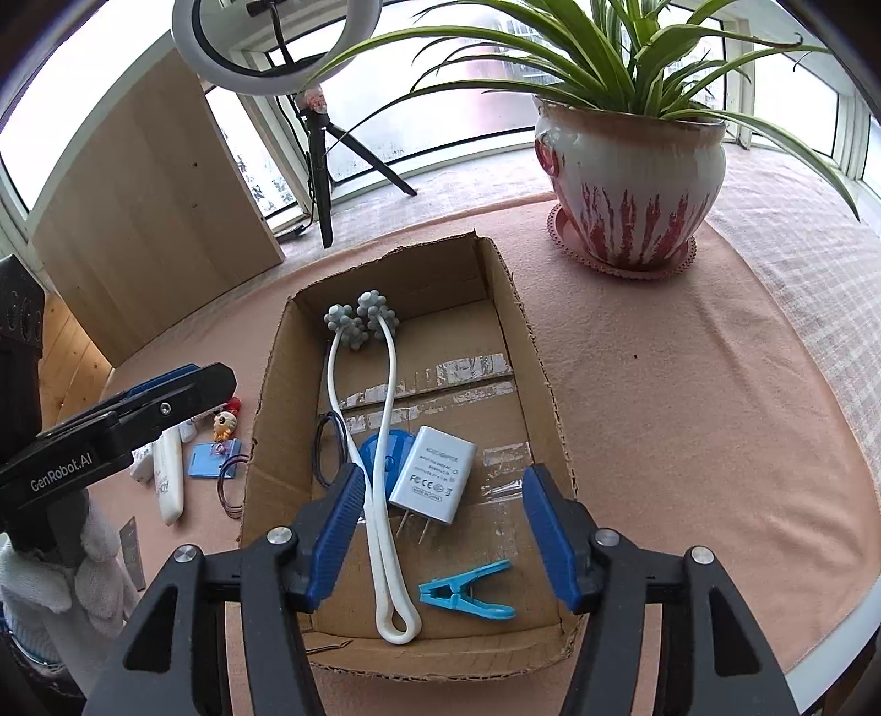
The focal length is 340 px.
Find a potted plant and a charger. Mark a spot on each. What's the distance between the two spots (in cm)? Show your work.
Potted plant: pixel (631, 155), depth ≈ 15.0 cm
Charger: pixel (429, 488), depth ≈ 17.0 cm
Offset in the image plane ≈ 23.0 cm
Depth offset = 17.0 − 15.0 = 2.0 cm
Distance = √(offset in the image plane² + depth offset²) = √(23.0² + 2.0²) = 23.1 cm
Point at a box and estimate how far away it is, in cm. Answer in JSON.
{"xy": [472, 379], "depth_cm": 23.5}
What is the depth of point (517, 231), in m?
0.320
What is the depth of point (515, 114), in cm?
42.2
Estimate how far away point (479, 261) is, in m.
0.246
